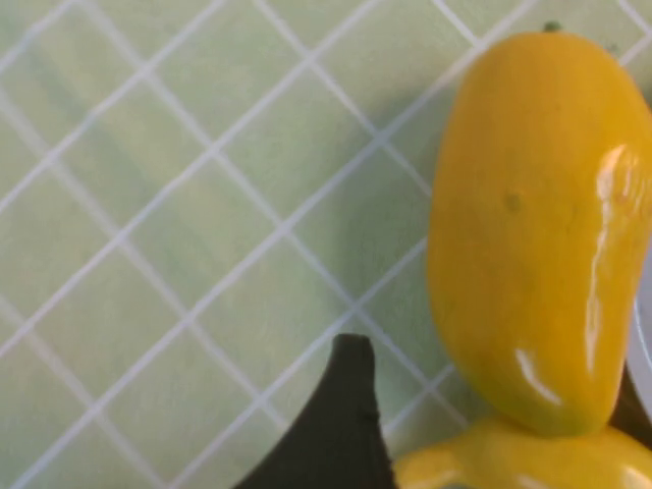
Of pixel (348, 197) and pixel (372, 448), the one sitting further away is pixel (348, 197).
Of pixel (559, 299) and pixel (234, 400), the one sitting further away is pixel (234, 400).
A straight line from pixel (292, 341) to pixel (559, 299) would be 101 mm long.
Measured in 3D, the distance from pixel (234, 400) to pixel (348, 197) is 88 mm.
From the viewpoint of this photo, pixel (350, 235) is 231 mm away.
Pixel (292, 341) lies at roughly 231 mm from the camera.
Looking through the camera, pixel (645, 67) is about 222 mm away.
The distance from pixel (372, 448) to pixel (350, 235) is 160 mm.
